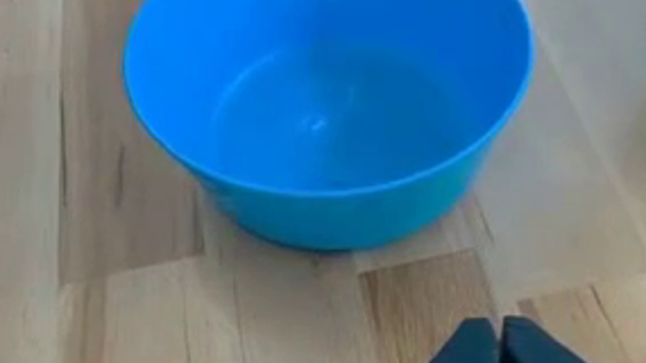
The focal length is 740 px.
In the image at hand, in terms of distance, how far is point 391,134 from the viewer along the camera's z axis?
25.5 centimetres

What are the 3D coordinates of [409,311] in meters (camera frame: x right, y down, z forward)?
(0.026, 0.039, 0.217)

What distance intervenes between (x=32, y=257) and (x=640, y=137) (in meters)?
0.21

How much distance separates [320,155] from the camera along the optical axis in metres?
0.26

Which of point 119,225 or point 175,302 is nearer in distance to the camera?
point 175,302

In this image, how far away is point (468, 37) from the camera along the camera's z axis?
0.25 metres

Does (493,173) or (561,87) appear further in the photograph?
(561,87)

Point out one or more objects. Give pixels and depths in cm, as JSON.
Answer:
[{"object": "blue bowl", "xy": [325, 73], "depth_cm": 27.5}]

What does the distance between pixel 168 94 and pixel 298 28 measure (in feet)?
0.20

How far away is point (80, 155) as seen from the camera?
0.877 ft

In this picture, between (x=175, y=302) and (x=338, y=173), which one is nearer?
(x=175, y=302)

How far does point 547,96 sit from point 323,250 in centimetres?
10.4

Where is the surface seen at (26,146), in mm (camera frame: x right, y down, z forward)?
(-101, -12, 272)

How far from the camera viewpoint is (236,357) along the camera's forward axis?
0.21m

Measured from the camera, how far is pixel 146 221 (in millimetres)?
247

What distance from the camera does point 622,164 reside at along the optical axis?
243mm

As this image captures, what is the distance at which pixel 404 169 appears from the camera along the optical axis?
245 millimetres

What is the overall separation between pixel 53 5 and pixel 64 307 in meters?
0.14
